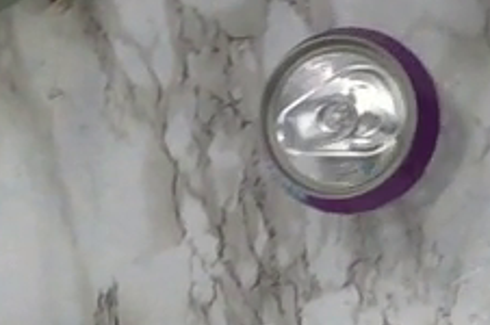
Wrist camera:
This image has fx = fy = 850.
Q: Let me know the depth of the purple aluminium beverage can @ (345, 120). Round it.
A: I'd say 28 cm.
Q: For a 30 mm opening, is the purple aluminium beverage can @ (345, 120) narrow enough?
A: No.
